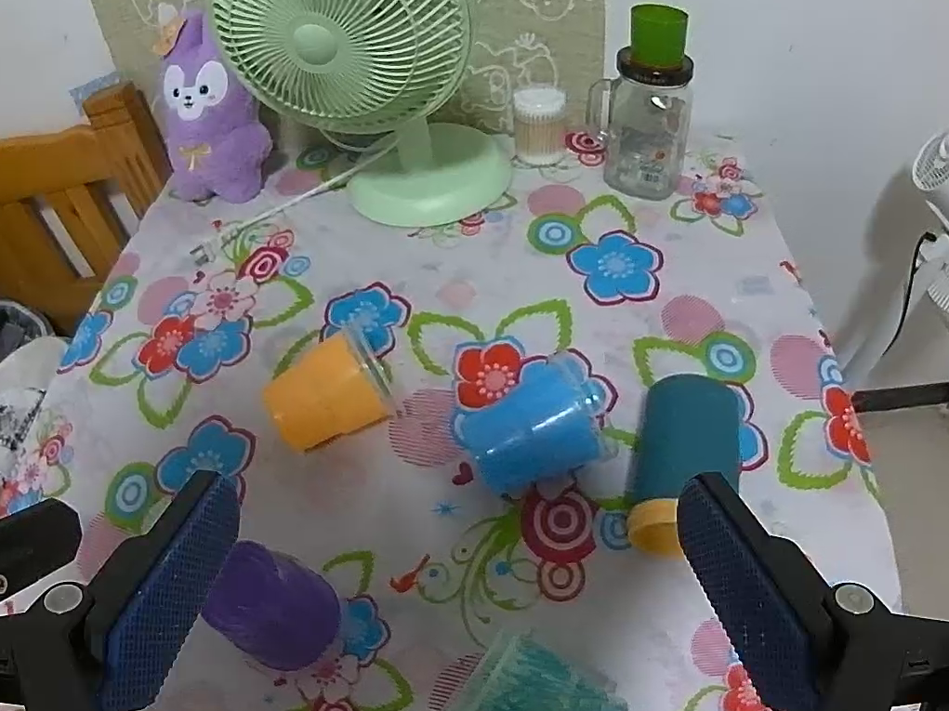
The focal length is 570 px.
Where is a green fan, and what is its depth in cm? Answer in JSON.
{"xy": [339, 7], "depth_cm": 34.8}
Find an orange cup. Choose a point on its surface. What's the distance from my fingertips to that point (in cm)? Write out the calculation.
Where the fingertips would meet: at (461, 477), depth: about 12.9 cm
Orange cup: at (329, 394), depth: about 36.4 cm
Ahead = object depth - fingertip depth = 36.4 - 12.9 = 23.5 cm
Right of the fingertips: about -8.4 cm
Down from the fingertips: about 1.2 cm
Total distance = sqrt(ahead^2 + right^2 + down^2) = sqrt(23.5^2 + (-8.4)^2 + 1.2^2) = 25.0 cm
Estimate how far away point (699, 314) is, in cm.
44.6
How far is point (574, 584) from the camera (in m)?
0.32
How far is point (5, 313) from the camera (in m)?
0.85
